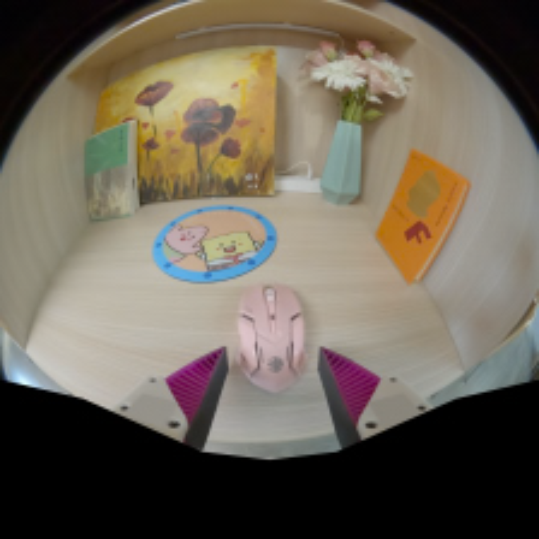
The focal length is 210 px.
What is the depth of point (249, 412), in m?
0.158
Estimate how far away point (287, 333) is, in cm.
18.4
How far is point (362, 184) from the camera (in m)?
0.479
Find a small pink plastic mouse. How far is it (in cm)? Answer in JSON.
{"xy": [270, 321], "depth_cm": 19.1}
